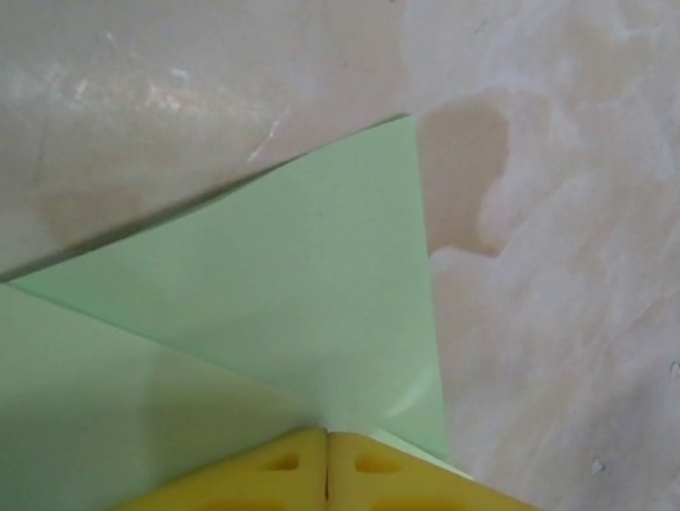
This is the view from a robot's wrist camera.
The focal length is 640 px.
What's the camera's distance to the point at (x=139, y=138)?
I'd estimate 0.062 m.
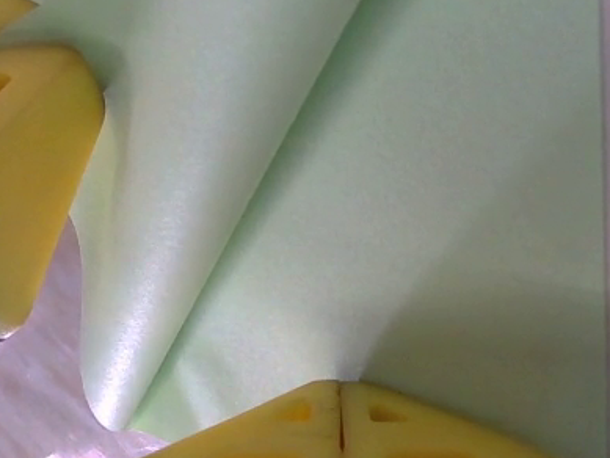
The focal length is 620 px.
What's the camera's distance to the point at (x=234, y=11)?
I'd estimate 0.070 m.
